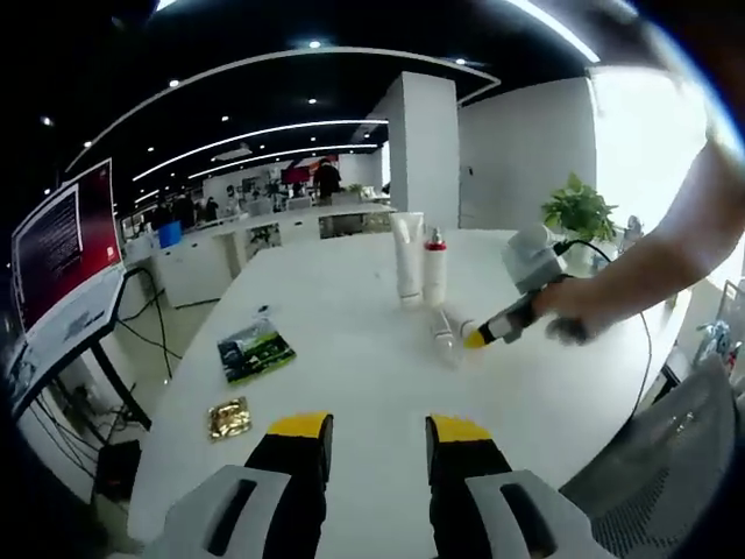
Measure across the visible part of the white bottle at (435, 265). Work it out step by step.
True size ≈ 15.4 cm
Endpoints: (434, 306), (436, 227)
Size in pixels = sqrt((436 - 434)^2 + (306 - 227)^2) = 79 px
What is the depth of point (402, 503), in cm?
16.8
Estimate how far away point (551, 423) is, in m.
0.221
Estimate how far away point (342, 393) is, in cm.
29.9
